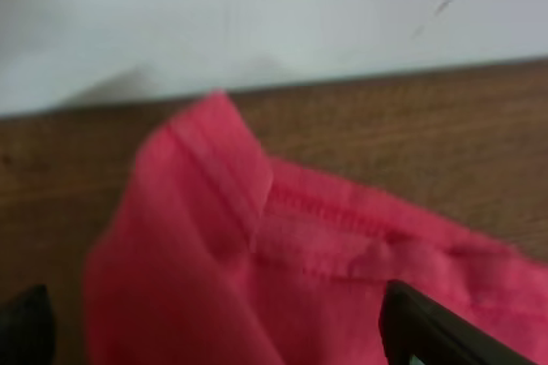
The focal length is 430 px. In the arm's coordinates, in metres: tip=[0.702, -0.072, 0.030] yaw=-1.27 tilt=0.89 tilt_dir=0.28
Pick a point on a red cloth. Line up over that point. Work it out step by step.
Red cloth: pixel (247, 257)
Spot straight below the gripper: (212, 312)
Gap right in the image ≈ 0.010 m
Gap up in the image ≈ 0.016 m
Image right, in the arm's axes = (cos(yaw), sin(yaw)) = (cos(-1.27), sin(-1.27)) = (0.296, -0.955)
Image up, in the arm's axes = (-sin(yaw), cos(yaw)) = (0.955, 0.296)
Move = gap right * image right + gap up * image up = 0.010 * (0.296, -0.955) + 0.016 * (0.955, 0.296) = (0.018, -0.005) m
Target = tip + move = (0.702, -0.072) + (0.018, -0.005) = (0.720, -0.077) m
Distance to move = sqrt(0.018^2 + (-0.005)^2) = 0.019 m
Lined up to begin with (within 0.02 m)? 0.019 < 0.02, so yes
